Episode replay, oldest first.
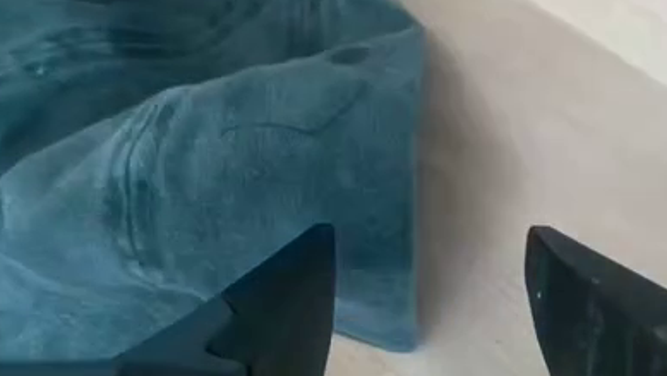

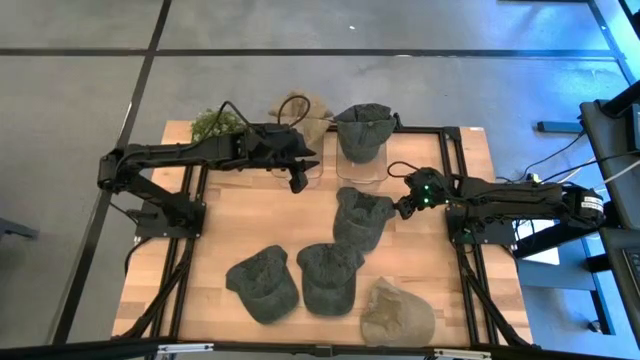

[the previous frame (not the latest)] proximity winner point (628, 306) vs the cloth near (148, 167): point (628, 306)
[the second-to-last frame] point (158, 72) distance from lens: 17 cm
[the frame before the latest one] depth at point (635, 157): 12 cm
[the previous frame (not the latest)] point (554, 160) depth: 13 cm
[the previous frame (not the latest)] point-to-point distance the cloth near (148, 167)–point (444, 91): 8 cm
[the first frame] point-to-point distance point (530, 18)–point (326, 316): 9 cm
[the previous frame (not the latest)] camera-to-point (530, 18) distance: 13 cm
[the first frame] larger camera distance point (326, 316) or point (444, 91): point (444, 91)
